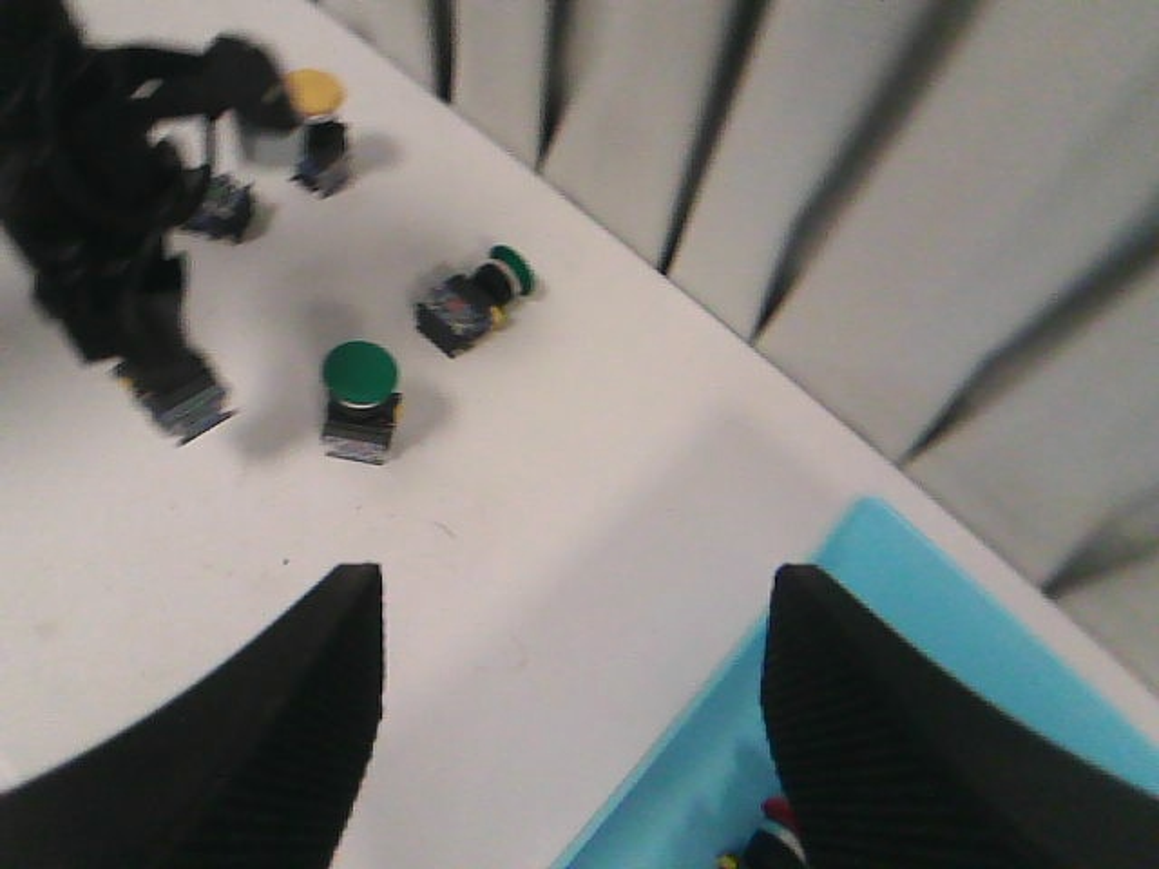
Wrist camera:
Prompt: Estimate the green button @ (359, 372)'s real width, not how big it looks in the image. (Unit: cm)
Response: The green button @ (359, 372) measures 3.7 centimetres across.

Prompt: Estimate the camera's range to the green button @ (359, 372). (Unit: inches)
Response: The green button @ (359, 372) has a depth from the camera of 18.1 inches.

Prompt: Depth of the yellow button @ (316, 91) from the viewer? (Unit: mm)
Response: The z-distance from the camera to the yellow button @ (316, 91) is 555 millimetres.

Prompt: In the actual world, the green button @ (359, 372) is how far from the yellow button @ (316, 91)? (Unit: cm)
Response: The vector from the green button @ (359, 372) to the yellow button @ (316, 91) has a length of 20.7 centimetres.

